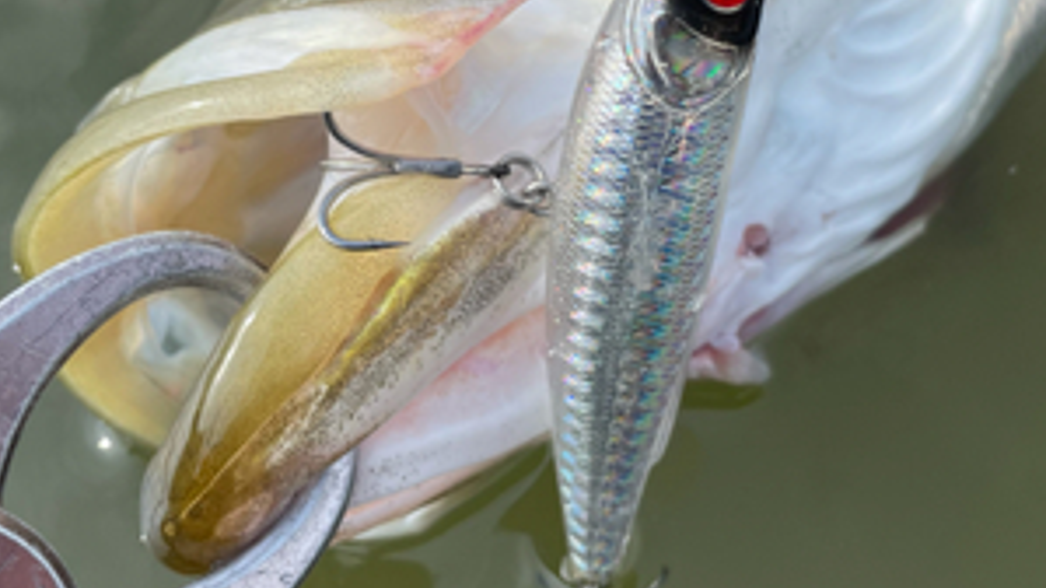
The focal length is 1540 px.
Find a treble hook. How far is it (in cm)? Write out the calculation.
Pixel: (421, 169)
Edge pixels: (320, 201), (547, 176)
Span in pixels = √((547 - 320)² + (201 - 176)²) = 228 px
Actual span ≈ 3.0 cm
Depth = focal length · actual span / span in pixels = 1540 · 3.0 / 228 = 20.3 cm
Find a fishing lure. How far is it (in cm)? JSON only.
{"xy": [645, 208], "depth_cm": 17.6}
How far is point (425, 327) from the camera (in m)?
0.20
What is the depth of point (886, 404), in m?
0.29
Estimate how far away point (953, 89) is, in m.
0.28
